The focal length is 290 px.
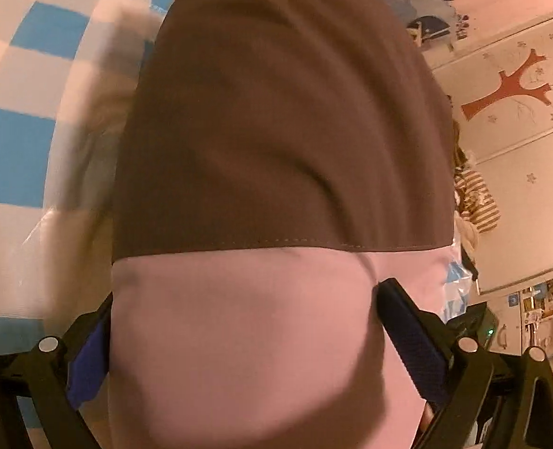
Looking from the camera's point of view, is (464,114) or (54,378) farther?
(464,114)

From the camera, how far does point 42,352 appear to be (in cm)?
5.6

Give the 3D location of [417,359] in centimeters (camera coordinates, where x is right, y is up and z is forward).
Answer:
(4.6, -4.4, 7.9)

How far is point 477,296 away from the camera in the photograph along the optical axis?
1.213 metres

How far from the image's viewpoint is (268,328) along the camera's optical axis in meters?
0.080

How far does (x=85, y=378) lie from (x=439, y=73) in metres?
1.981

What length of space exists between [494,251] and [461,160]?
487 millimetres

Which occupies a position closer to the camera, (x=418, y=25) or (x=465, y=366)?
(x=465, y=366)

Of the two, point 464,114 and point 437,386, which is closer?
point 437,386

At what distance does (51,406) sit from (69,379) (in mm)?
13

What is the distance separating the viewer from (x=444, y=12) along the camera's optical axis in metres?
0.980

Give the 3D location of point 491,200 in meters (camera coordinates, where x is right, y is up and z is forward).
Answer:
(1.112, 0.098, 1.205)

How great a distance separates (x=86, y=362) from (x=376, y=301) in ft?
0.338

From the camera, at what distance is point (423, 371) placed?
0.245 ft

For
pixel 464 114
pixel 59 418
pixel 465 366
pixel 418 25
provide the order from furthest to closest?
pixel 464 114
pixel 418 25
pixel 465 366
pixel 59 418

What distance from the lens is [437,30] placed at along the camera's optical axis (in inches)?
43.59

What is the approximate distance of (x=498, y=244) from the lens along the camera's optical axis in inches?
45.74

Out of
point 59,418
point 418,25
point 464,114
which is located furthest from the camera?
point 464,114

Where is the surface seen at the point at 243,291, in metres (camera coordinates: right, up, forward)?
(-0.009, -0.019, 0.080)

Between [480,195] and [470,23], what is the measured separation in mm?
919

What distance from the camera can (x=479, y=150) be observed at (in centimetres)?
129.3

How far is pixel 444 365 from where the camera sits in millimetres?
65

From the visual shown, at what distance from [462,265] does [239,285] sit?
1010 mm
